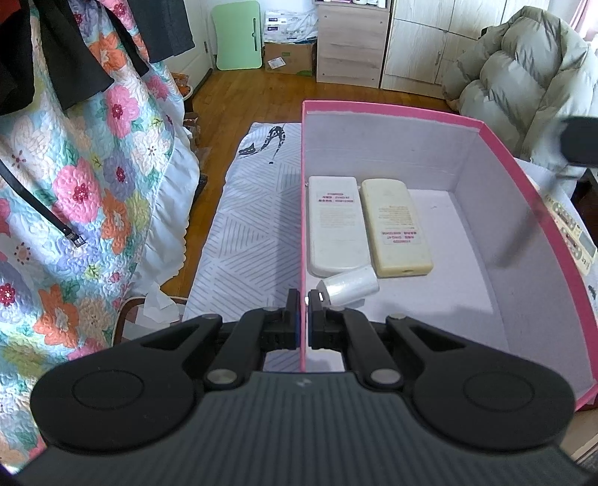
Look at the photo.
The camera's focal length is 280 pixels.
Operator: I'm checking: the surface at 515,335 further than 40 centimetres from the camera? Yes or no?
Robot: no
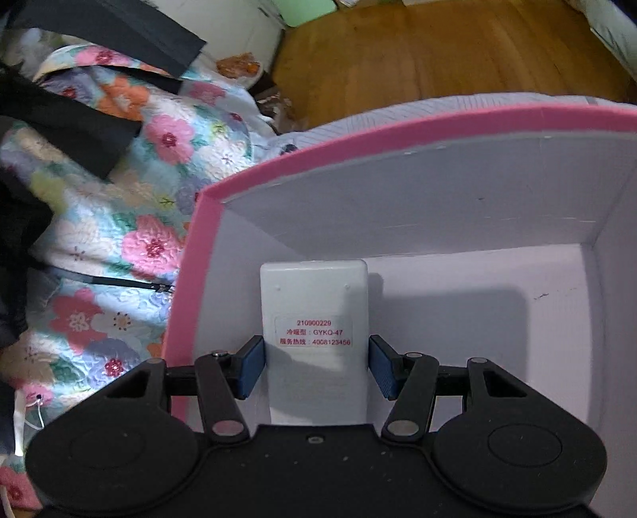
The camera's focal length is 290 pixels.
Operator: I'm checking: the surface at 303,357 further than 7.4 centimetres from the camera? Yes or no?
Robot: yes
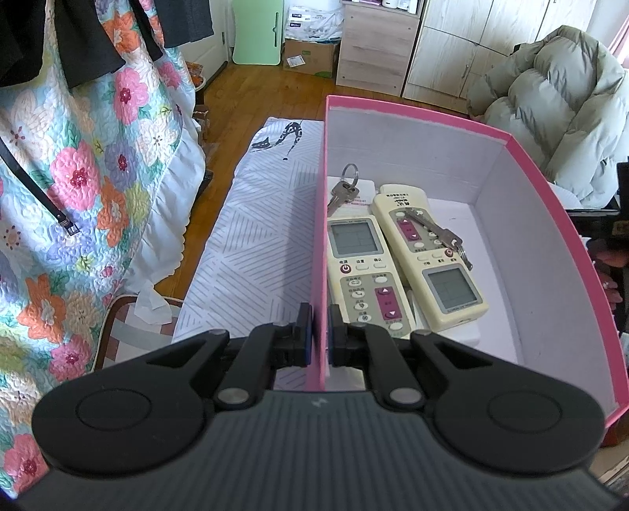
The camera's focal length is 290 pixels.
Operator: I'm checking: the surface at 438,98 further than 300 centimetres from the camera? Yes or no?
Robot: no
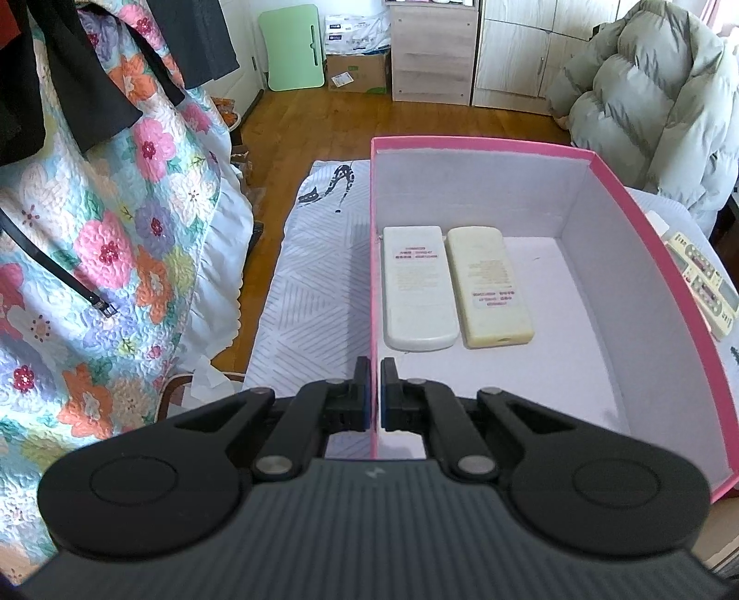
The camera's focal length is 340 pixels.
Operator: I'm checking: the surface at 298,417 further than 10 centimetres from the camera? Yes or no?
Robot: no
